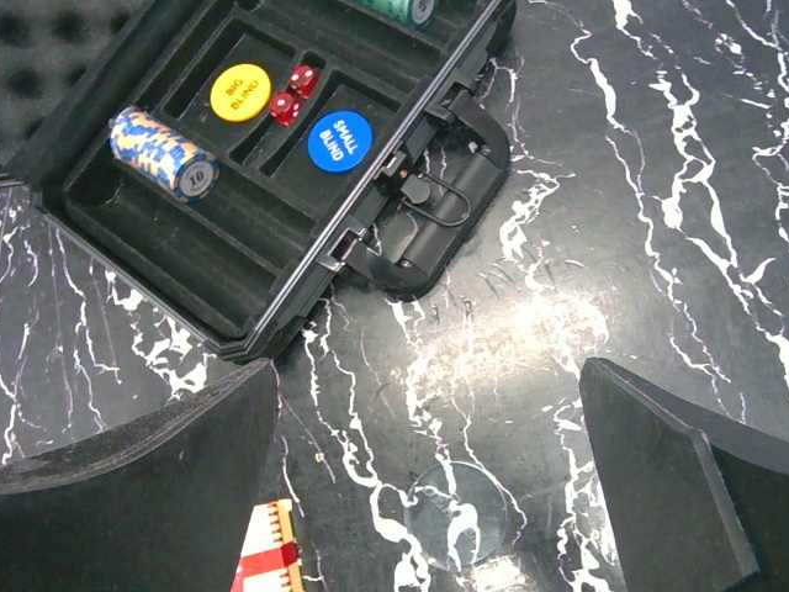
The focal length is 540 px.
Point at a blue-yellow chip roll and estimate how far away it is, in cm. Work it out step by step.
Location: (151, 147)
Opposite edges: (112, 122), (211, 188)
Span in pixels = √((211 − 112)² + (188 − 122)²) = 119 px
Real span ≈ 8.1 cm
Distance from the camera = focal length × real span ÷ span in pixels = 540 × 8.1 ÷ 119 = 36.8 cm
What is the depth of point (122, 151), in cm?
38.0
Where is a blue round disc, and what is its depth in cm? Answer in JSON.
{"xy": [339, 136], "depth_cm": 38.8}
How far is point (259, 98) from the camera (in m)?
0.408
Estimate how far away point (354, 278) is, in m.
0.377
